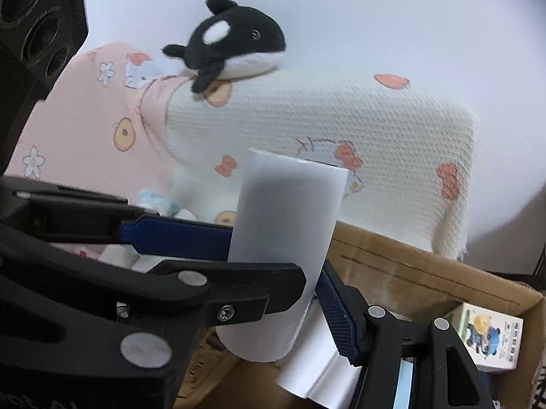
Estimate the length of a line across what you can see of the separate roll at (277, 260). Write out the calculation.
True span ≈ 4.3 cm
Edges: (229, 250), (320, 269)
Span in the image = √((320 - 229)² + (269 - 250)²) = 93 px
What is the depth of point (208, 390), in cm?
21.4
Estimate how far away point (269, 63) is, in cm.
27.9
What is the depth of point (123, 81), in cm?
37.5
